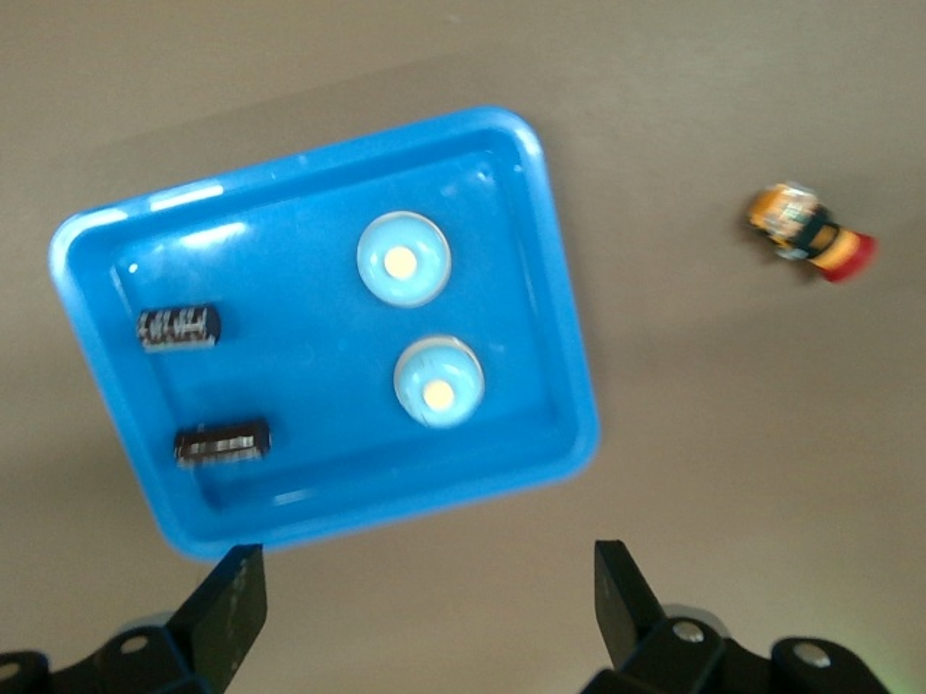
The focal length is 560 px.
narrower than 13 centimeters, the tray at (567, 362)? (Y/N)
N
What's the depth to the bells at (404, 259)? Roughly is fine. Reply in plain English.
The depth of the bells at (404, 259) is 36 centimeters.
Checking: how far is the capacitors at (180, 326) from the bells at (404, 259)? Roughly is fine. Reply in plain English.
Taking depth into account, the capacitors at (180, 326) and the bells at (404, 259) are 16 centimeters apart.
